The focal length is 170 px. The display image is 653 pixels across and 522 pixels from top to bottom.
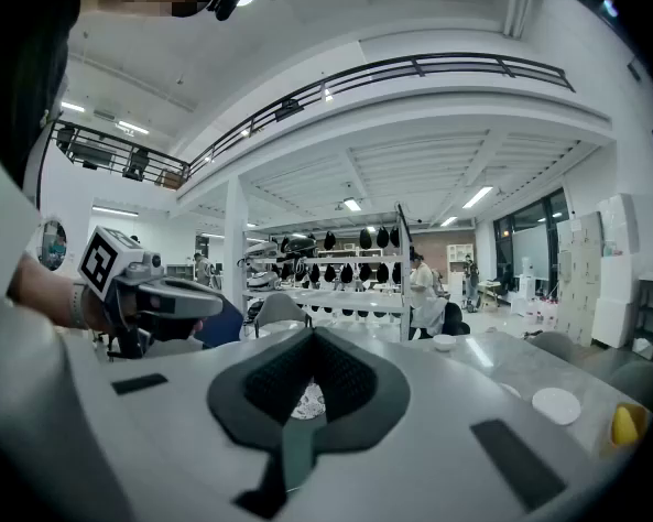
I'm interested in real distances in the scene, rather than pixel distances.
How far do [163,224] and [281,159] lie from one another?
4.58 meters

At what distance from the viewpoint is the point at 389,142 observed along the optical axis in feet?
5.82

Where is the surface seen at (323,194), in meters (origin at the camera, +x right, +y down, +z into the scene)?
(-0.061, -1.421, 3.363)

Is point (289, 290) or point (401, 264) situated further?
point (289, 290)

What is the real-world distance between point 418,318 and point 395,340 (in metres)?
0.34

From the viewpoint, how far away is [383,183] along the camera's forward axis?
2.88 m

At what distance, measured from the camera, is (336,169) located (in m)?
2.41

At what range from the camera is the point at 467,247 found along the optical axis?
14.814 ft

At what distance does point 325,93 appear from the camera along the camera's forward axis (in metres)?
1.58

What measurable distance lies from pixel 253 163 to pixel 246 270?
1462 millimetres

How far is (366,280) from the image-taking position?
6.686 feet

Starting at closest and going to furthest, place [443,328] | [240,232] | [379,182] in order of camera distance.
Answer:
[443,328] → [240,232] → [379,182]

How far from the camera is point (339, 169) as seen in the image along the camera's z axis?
2.41m

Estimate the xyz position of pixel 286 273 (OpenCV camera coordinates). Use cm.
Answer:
(-59.2, 19.4, 244.0)

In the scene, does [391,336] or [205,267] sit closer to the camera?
[391,336]

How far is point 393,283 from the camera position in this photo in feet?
6.28

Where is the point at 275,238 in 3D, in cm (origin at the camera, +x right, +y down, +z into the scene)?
(-79.9, -35.3, 252.2)

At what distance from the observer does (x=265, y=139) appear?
168.1 cm

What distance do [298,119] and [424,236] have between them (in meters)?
5.29

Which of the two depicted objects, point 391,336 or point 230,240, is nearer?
point 391,336

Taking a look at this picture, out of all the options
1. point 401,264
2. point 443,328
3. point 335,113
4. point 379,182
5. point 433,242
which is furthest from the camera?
point 433,242

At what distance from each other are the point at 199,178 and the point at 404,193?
421.1cm

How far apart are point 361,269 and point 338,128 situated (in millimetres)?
1612
